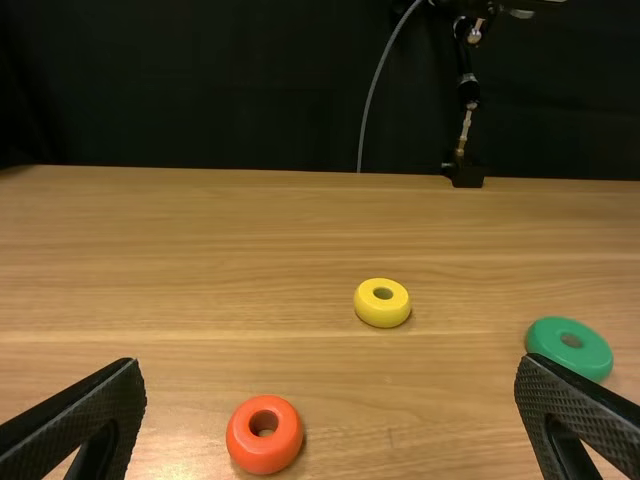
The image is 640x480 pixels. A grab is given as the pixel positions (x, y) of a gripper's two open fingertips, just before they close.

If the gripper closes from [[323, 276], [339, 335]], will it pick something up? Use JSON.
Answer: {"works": false, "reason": "misses"}

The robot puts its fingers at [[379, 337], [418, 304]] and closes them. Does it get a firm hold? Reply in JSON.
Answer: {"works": false, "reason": "slips"}

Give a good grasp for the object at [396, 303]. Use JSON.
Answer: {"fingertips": [[340, 301], [421, 317]]}

